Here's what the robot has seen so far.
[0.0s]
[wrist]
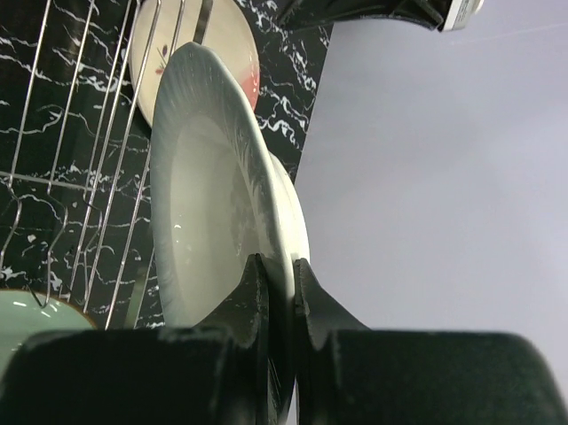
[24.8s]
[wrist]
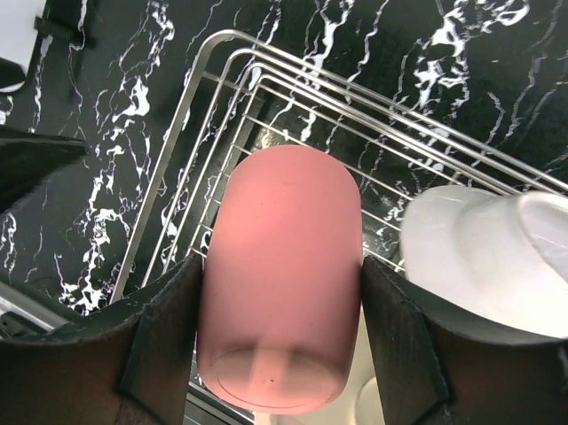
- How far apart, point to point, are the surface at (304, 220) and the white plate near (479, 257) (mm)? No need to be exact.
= 120
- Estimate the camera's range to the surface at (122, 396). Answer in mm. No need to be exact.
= 70
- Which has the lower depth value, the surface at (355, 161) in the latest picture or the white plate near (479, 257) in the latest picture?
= white plate near (479, 257) in the latest picture
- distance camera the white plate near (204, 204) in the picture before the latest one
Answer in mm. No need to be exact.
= 232
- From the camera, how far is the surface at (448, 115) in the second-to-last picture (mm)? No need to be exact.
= 562
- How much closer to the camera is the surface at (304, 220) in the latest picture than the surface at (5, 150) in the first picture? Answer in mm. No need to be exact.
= 164
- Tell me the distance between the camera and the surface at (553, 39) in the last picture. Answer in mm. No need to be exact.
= 282
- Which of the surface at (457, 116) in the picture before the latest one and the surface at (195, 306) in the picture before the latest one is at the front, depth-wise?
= surface at (195, 306) in the picture before the latest one
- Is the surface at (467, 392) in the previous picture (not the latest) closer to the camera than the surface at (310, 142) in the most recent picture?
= yes
